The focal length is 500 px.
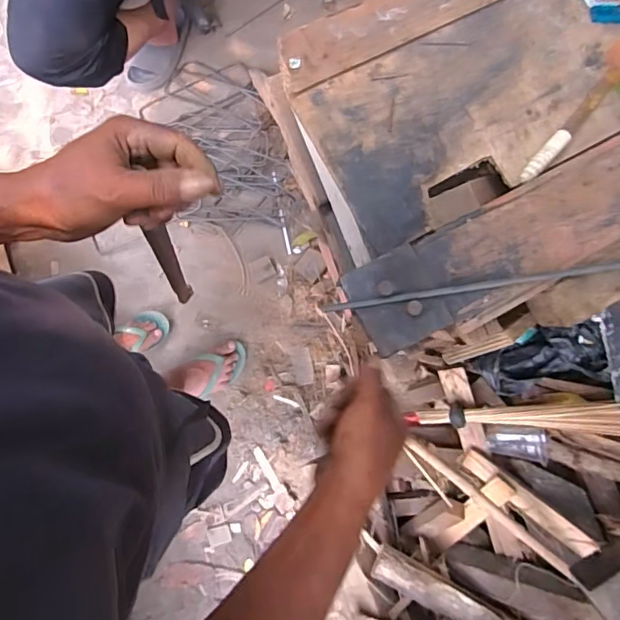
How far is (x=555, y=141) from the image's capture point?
0.609m

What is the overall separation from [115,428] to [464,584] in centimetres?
92.4

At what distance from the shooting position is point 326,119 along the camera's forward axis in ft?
2.000

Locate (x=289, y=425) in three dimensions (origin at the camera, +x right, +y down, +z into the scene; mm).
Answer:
(-55, 272, 1296)

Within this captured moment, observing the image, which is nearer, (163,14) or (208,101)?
(163,14)

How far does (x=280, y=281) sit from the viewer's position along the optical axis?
1353 mm

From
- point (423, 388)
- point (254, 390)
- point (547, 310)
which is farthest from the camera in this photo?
point (254, 390)

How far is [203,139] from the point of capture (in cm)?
135.8

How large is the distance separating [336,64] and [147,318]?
925mm

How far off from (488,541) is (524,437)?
244 mm

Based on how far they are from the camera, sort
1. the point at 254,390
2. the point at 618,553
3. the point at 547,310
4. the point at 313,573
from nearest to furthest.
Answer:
1. the point at 313,573
2. the point at 547,310
3. the point at 618,553
4. the point at 254,390

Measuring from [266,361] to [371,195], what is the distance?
0.811 metres

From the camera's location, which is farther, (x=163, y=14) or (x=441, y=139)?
(x=163, y=14)

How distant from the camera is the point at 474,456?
104.1cm

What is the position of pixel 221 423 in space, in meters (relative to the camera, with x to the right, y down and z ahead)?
(-0.171, 0.203, 0.977)

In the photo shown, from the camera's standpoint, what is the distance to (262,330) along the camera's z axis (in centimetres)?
135.8

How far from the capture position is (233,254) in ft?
4.442

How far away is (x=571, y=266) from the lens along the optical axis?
0.572m

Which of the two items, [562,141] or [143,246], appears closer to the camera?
[562,141]

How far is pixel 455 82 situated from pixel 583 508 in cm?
79.4

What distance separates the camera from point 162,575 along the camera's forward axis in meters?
1.320

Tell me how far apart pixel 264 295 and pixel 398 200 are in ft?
2.558

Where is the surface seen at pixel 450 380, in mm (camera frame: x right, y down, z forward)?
(268, 124, 1018)
